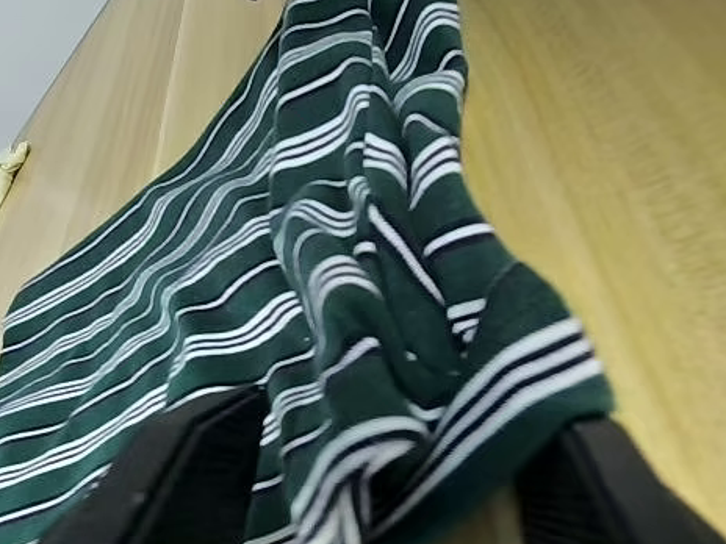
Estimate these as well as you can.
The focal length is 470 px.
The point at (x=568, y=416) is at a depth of 0.073 m.
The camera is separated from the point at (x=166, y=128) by 0.332 m.
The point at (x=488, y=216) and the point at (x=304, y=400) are 0.068 m apart.
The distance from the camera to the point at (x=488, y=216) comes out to 0.128 m.
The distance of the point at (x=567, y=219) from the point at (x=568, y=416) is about 0.061 m.
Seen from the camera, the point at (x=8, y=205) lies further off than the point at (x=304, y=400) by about 0.437 m.
